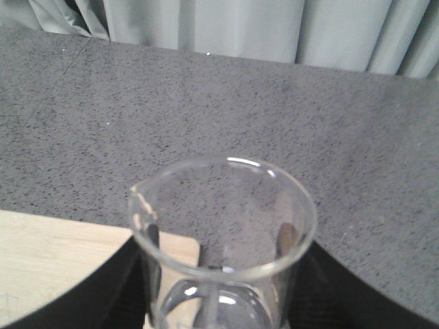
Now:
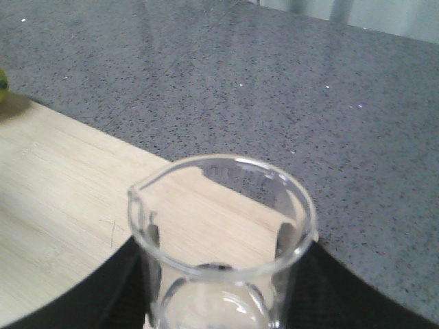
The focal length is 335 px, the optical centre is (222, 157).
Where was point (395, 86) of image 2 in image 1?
[239, 101]
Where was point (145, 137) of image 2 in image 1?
[18, 197]
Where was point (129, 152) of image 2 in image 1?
[4, 218]
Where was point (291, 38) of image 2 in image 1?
[146, 70]
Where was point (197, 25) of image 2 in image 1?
[51, 68]
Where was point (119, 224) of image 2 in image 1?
[11, 294]
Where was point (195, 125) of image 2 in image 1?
[70, 173]
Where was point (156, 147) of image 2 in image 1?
[32, 204]
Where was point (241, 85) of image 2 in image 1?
[108, 123]
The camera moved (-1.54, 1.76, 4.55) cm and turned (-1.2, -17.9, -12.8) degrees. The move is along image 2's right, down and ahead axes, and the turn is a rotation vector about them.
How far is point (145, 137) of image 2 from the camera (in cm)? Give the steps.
Match in image 1: (18, 197)
Lens distortion: small
Corrected for the turn = (18, 197) rotated by (1.2, 17.9, 12.8) degrees = (139, 156)
Shift in y = 156 - 137 = 19 px
Pixels from centre = 156 - 157 = -1 px
Depth = (focal length * move down - pixels from centre * move ahead) / shift = (335 * 1.76 - (-1) * 4.55) / 19 = (589.6 - (-4.55)) / 19 = 594.15 / 19 = 31.3 cm
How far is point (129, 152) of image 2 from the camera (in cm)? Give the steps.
Match in image 1: (4, 218)
Lens distortion: small
Corrected for the turn = (4, 218) rotated by (1.2, 17.9, 12.8) degrees = (125, 171)
Shift in y = 171 - 152 = 19 px
Pixels from centre = 171 - 157 = 14 px
Depth = (focal length * move down - pixels from centre * move ahead) / shift = (335 * 1.76 - 14 * 4.55) / 19 = (589.6 - 63.7) / 19 = 525.9 / 19 = 27.7 cm
